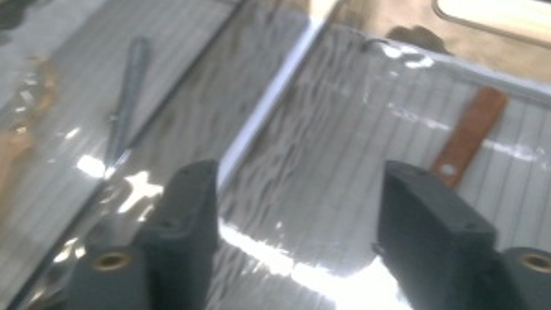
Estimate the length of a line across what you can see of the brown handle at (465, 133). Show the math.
Actual span ≈ 1.5 cm
Endpoints: (456, 127), (481, 143)
Span in pixels = √((481 - 456)² + (143 - 127)²) = 30 px
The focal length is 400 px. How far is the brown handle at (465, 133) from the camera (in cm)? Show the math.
Depth = focal length × actual span / span in pixels = 400 × 1.5 / 30 = 20.0 cm
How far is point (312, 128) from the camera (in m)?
0.213
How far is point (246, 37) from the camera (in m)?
0.193
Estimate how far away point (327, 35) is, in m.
0.174
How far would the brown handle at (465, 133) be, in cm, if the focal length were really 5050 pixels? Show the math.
Depth = focal length × actual span / span in pixels = 5050 × 1.5 / 30 = 252.5 cm
